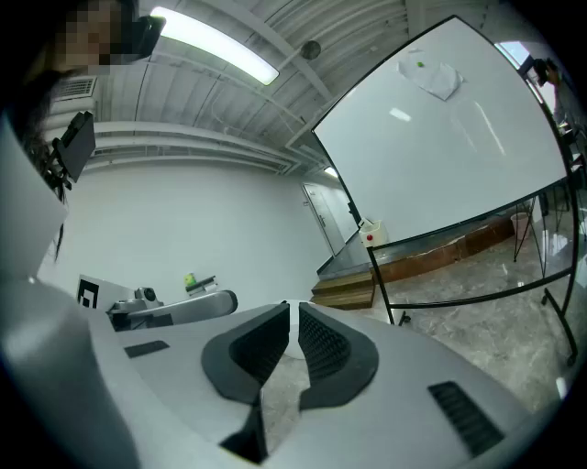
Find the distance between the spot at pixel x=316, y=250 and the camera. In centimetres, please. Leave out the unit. 283.6
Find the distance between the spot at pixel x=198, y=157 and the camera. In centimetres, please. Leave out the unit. 143.9
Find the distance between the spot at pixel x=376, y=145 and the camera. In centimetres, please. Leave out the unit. 58.9
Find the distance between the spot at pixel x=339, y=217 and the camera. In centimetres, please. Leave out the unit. 441.5
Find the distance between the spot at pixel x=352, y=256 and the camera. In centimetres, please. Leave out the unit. 280.9
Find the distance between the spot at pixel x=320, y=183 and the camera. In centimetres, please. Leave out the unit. 448.9
